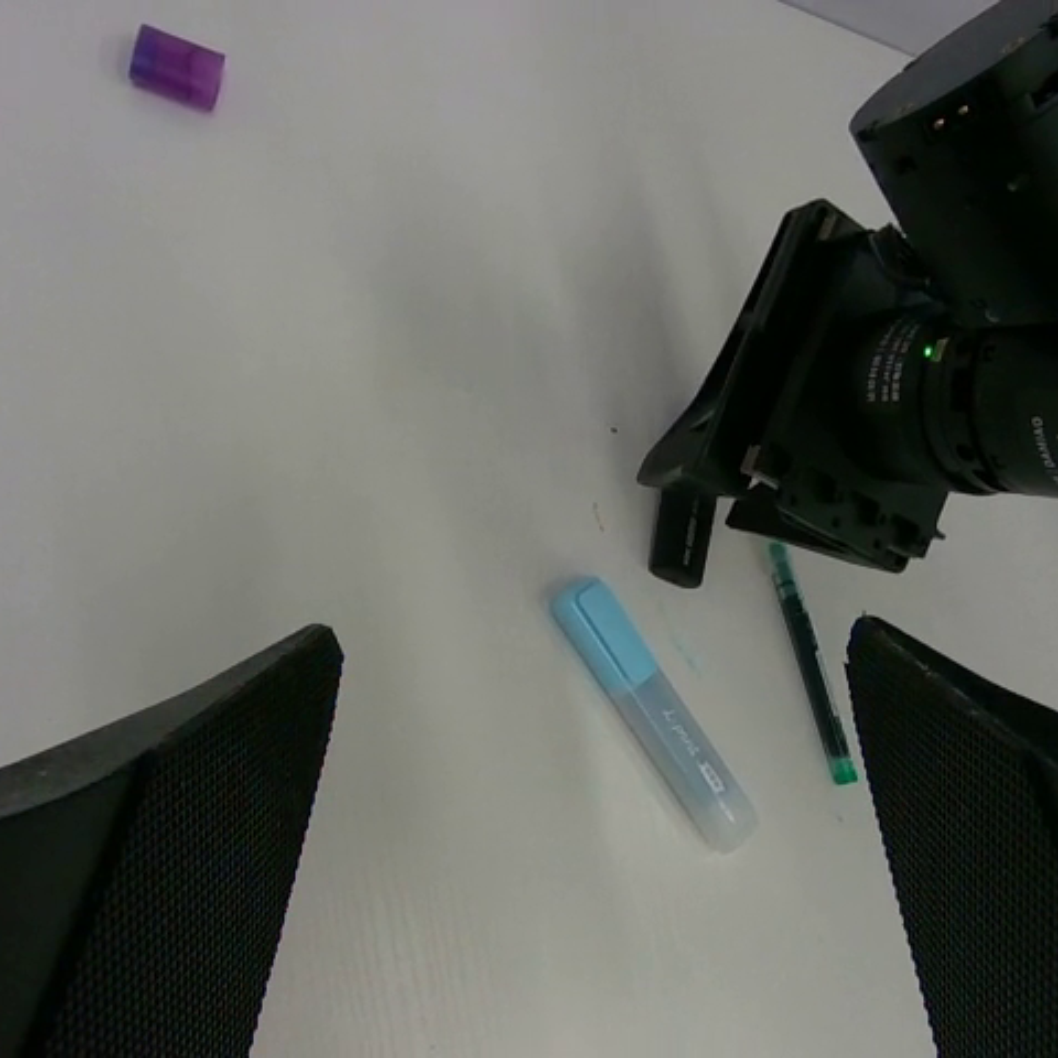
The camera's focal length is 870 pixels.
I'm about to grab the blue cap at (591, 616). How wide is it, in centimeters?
2.3
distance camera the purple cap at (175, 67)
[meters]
0.332
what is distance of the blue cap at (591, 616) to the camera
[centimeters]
33.0
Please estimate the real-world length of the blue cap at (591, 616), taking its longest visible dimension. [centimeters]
4.7
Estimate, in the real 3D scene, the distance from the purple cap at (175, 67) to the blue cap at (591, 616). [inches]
10.5
